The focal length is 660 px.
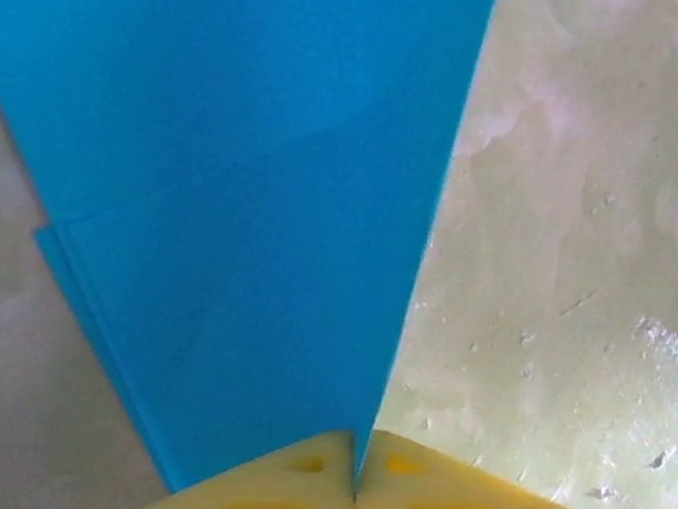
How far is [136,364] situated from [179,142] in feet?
0.11

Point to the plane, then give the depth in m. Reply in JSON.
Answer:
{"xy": [231, 70], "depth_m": 0.099}

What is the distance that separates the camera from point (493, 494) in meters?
0.07

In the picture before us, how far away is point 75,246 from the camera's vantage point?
0.291ft

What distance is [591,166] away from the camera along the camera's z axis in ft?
0.46

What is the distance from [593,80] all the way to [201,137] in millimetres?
89

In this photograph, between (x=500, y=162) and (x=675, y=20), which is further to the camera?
(x=675, y=20)

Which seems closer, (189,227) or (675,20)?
(189,227)

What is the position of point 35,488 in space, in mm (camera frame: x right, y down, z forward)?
(-40, 30, 87)

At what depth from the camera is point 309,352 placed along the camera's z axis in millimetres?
107

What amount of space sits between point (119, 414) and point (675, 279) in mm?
130

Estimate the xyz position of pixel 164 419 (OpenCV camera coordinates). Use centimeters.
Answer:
(-2.5, 2.4, 9.5)

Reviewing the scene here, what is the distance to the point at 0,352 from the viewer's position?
0.277 ft

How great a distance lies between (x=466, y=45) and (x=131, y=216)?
71 mm

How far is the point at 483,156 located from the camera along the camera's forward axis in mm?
124

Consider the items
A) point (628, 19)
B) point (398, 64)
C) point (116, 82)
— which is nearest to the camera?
point (116, 82)

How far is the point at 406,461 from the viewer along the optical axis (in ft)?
0.27

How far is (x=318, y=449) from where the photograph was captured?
85mm
